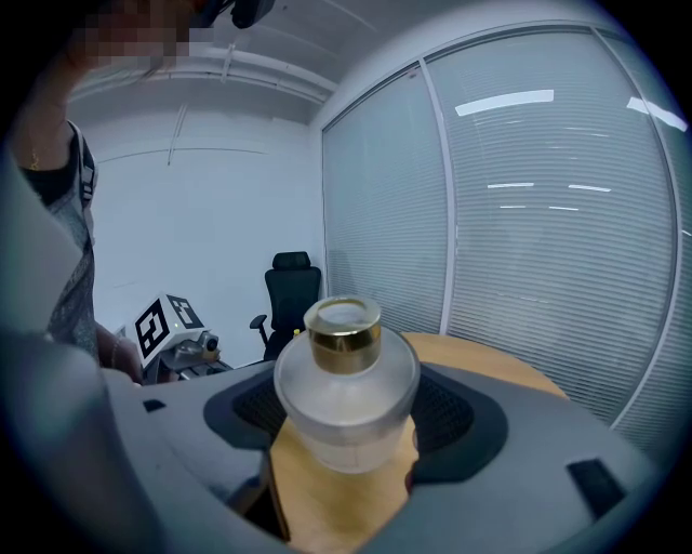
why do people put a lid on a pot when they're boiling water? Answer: it traps the heat so the water boils faster.
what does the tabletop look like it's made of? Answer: light wood
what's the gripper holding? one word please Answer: bottle
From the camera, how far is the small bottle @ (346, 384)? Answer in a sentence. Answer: The camera sees the small bottle @ (346, 384) at a depth of 0.06 metres.
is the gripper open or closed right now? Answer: closed around an object
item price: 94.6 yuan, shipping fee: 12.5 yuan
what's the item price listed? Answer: the item price is 94.6 yuan.
